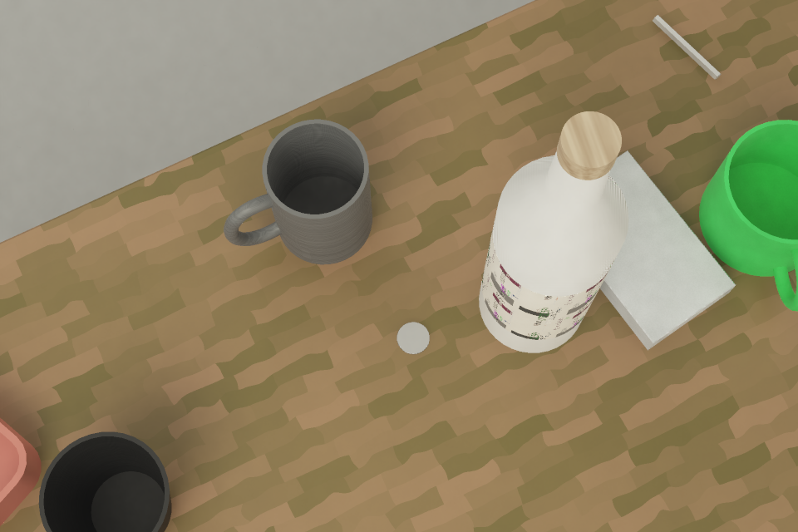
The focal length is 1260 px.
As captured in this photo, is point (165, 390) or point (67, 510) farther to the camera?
point (165, 390)

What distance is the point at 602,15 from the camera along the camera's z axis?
973mm

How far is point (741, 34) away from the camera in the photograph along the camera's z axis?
96.8cm

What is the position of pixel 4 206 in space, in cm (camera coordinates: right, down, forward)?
(-55.3, -8.3, 176.9)

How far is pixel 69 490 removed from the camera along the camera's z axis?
0.826 metres

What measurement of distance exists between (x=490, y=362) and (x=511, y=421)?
44 mm

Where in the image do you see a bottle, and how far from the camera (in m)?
(554,238), 0.694 m

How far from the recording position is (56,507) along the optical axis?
807 mm

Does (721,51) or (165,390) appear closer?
(165,390)

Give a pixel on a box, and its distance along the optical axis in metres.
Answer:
[658, 262], 0.892 metres

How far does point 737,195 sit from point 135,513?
0.486m

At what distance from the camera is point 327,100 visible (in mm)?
953

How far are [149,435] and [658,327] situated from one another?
0.363 metres

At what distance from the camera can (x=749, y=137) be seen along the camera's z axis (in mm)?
869

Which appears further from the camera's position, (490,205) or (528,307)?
(490,205)

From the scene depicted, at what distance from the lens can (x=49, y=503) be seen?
0.798 meters

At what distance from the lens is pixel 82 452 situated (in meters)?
0.813

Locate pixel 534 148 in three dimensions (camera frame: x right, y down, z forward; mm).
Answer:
(101, -88, 941)

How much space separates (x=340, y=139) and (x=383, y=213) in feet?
0.301
